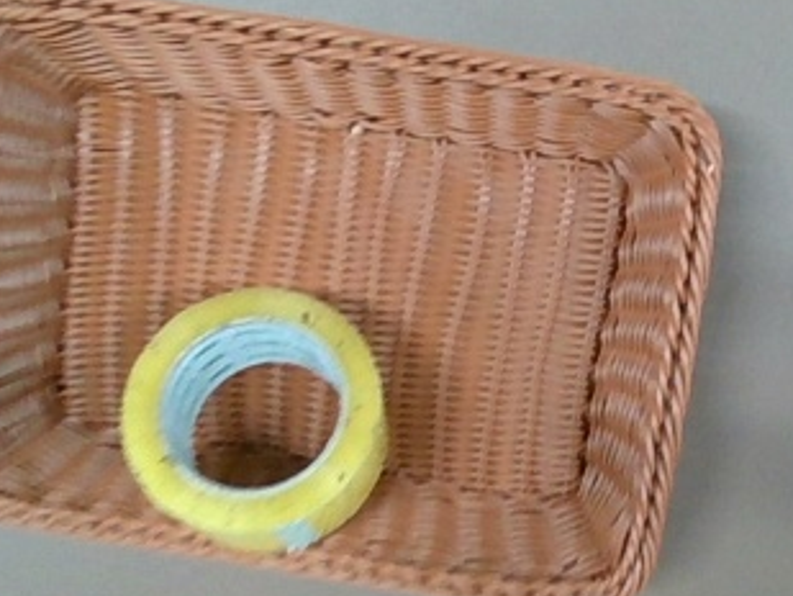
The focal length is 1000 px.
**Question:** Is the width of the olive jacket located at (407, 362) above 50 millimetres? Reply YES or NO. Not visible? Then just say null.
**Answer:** null

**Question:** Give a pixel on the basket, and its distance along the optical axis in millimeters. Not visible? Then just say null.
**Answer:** (509, 227), 497 millimetres

